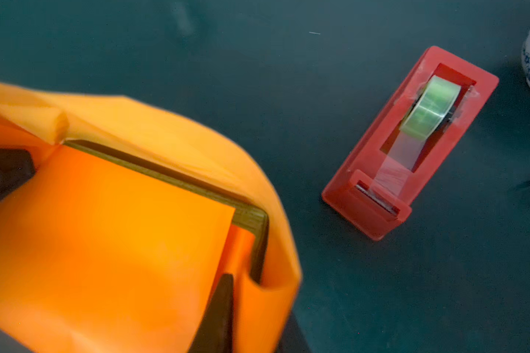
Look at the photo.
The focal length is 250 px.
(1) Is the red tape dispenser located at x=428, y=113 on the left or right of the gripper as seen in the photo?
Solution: right
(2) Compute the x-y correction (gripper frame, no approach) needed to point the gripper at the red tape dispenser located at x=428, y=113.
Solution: right by 14.0 centimetres / up by 2.3 centimetres
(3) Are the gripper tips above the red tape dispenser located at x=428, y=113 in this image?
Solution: no
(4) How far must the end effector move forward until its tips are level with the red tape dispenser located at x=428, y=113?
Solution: 11.2 centimetres
